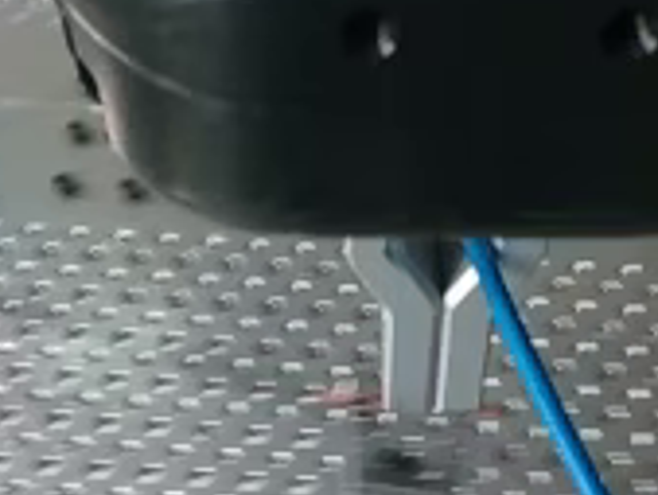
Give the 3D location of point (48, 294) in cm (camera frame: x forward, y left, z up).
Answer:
(50.5, 11.9, -2.0)

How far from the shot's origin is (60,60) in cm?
57.9

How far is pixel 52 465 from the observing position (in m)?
0.46

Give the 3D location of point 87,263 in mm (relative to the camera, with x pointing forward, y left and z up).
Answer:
(513, 104, -7)

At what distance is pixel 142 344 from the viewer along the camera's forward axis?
0.49 m

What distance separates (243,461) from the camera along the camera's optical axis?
0.46 m

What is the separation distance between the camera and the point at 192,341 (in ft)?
1.61

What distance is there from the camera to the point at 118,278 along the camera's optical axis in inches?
20.00

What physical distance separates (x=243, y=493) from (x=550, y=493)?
0.386ft

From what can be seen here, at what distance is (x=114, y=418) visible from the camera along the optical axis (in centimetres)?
47.1

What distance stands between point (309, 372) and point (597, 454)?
0.390 ft

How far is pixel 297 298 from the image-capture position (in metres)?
0.50

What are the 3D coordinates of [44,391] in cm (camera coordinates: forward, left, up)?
(47.9, 11.5, -5.8)

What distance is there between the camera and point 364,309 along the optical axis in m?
0.50
